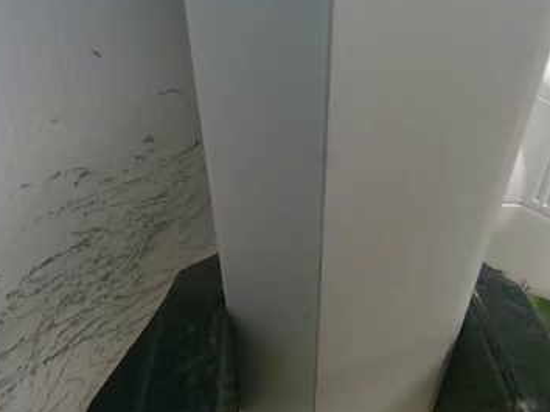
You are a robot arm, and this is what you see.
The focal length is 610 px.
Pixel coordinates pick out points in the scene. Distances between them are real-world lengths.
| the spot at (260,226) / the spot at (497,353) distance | 29 millimeters |
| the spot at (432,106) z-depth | 54 millimeters |
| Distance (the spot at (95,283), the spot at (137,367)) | 30 millimeters |
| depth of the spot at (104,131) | 84 millimeters |
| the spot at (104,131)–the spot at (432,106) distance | 48 millimeters |
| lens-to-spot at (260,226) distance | 61 millimeters |
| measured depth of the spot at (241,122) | 56 millimeters |
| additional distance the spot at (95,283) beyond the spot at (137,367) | 27 millimeters |
